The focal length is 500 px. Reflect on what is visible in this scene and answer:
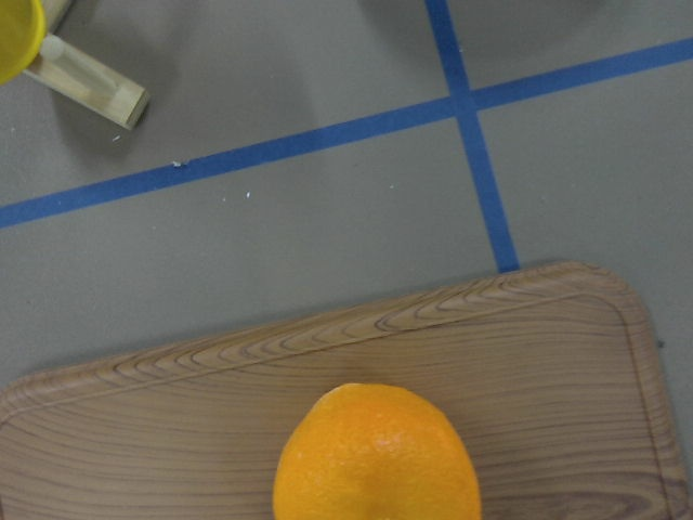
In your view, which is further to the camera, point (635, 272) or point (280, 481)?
point (635, 272)

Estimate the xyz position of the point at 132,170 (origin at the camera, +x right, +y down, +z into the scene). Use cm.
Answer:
(-10.0, -4.3, 23.4)

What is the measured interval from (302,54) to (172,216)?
0.097 m

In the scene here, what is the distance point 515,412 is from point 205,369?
0.135m

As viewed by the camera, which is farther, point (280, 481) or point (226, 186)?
point (226, 186)

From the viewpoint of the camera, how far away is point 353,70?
23.6 cm

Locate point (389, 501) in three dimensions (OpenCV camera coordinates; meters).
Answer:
(0.014, 0.077, 0.161)

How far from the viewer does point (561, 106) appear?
9.23 inches

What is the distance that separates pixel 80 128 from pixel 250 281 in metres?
0.108

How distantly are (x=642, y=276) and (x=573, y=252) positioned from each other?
33mm

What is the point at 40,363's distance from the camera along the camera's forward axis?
0.230 metres

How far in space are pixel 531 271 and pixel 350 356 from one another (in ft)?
0.290

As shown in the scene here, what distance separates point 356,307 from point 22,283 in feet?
0.510

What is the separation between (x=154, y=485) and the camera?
0.218 m

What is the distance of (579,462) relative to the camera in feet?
0.701

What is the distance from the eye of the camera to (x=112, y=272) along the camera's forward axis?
0.761ft

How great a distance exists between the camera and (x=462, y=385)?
0.709 ft

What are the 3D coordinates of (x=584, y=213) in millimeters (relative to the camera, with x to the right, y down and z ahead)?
(110, -22, 232)

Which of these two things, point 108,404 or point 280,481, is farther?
point 108,404

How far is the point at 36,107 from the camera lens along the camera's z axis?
23.6cm

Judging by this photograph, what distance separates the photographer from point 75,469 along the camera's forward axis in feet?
0.717
